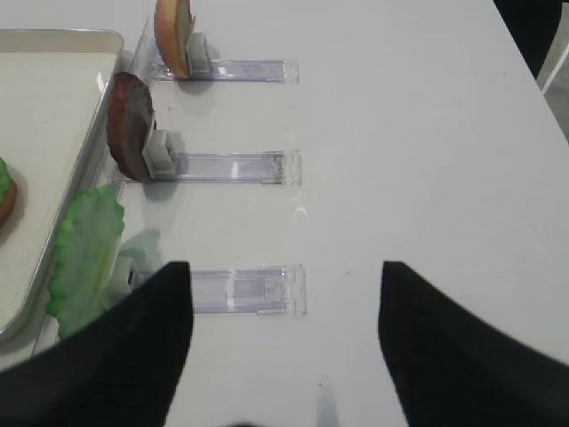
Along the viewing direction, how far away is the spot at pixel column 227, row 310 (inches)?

13.1 inches

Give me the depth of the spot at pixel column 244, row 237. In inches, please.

14.6 inches

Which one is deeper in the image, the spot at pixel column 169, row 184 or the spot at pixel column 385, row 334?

the spot at pixel column 169, row 184

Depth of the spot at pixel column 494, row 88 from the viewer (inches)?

19.3 inches

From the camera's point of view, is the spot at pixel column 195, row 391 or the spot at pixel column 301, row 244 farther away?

the spot at pixel column 301, row 244

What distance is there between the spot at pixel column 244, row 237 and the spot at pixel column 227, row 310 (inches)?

2.6 inches

